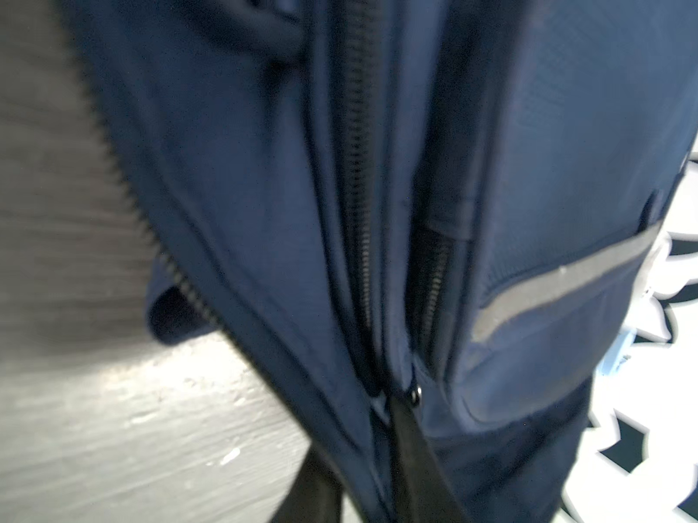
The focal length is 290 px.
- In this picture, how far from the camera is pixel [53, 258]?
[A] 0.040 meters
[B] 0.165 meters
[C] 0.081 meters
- C
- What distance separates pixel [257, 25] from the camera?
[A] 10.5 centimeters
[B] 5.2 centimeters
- B
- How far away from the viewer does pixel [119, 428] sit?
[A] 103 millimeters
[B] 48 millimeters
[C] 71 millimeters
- A
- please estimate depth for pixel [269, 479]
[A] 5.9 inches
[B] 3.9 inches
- A
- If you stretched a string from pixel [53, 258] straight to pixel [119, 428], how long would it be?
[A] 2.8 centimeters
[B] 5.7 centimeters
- B
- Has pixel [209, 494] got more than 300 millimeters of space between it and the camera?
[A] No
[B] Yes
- A
